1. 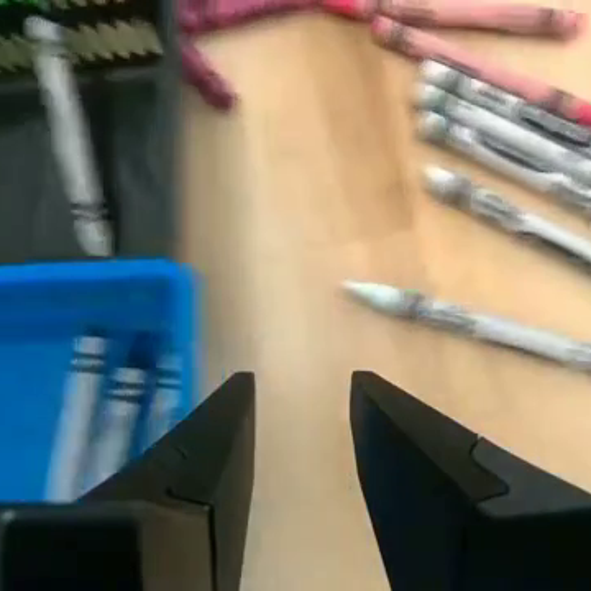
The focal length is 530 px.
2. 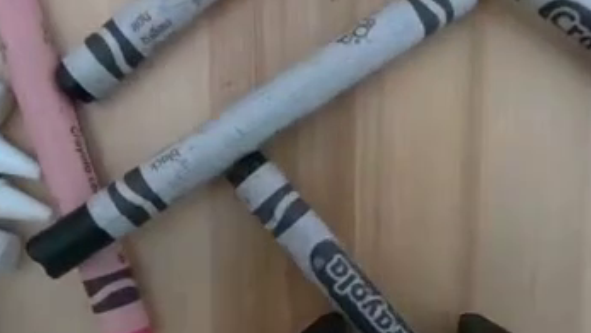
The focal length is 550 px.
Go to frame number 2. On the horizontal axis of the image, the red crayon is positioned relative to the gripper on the left.
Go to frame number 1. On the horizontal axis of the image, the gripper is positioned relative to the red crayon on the left.
